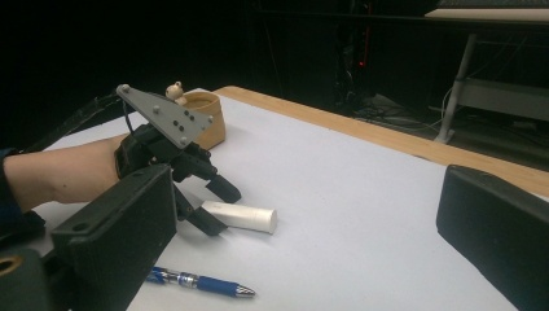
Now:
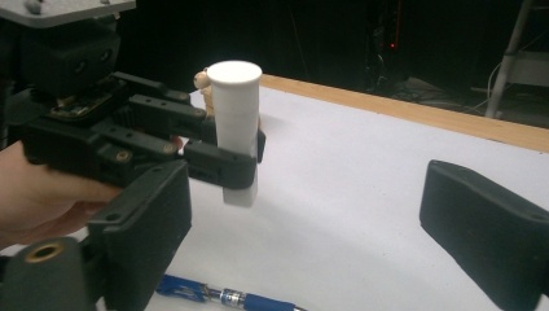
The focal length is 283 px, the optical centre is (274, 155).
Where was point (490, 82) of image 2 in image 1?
[443, 103]
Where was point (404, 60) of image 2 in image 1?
[371, 78]
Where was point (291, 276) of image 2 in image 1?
[239, 263]
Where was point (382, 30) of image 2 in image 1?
[352, 49]
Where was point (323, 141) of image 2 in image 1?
[279, 152]
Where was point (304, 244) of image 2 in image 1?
[252, 237]
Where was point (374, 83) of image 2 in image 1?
[343, 98]
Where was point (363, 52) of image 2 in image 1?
[332, 69]
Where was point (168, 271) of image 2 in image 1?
hidden
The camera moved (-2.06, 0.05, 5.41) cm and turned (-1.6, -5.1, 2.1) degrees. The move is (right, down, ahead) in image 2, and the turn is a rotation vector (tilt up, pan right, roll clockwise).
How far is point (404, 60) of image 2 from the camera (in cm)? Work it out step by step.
In image 1: (371, 78)
Lens distortion: small
Without the rotation = (371, 78) rotated by (1.6, 5.1, -2.1) degrees = (398, 62)
Shift in x = 398 - 404 = -6 px, too small to triangulate
Estimated depth: about 196.0 cm
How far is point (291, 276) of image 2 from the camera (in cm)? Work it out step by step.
In image 1: (239, 263)
Lens distortion: small
Without the rotation = (239, 263) rotated by (1.6, 5.1, -2.1) degrees = (268, 254)
Shift in x = 268 - 291 = -23 px
Pixels from centre = 268 - 274 = -6 px
Depth = (focal length * move right - pixels from centre * move ahead) / shift = (283 * (-2.06) - (-6) * 5.41) / (-23) = (-582.98 - (-32.46)) / (-23) = -550.52 / (-23) = 23.9 cm
